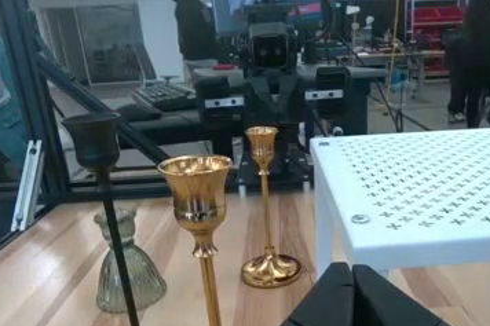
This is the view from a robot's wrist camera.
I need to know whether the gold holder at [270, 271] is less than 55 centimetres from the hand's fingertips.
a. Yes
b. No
a. Yes
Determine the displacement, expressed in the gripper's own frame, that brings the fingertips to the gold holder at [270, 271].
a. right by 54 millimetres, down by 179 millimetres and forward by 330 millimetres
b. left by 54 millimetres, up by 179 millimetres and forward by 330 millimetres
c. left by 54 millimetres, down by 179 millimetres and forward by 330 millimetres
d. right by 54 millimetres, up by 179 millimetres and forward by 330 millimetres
c. left by 54 millimetres, down by 179 millimetres and forward by 330 millimetres
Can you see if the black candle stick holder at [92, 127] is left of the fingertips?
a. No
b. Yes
b. Yes
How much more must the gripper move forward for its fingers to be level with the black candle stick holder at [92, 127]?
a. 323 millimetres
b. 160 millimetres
b. 160 millimetres
